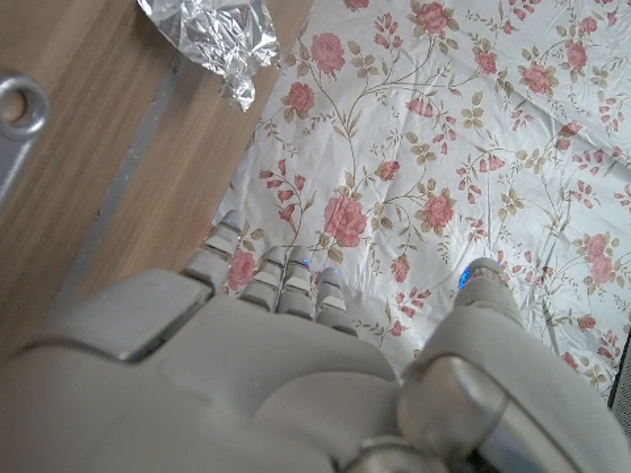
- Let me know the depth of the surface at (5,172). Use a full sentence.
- In camera coordinates, the surface at (5,172) has a depth of 12.4 centimetres.
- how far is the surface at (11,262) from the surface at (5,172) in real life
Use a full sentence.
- Measured in 3D, the distance from the surface at (5,172) to the surface at (11,262) is 5.0 centimetres.
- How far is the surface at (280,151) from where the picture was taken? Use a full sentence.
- The distance between the lens and the surface at (280,151) is 50.9 centimetres.
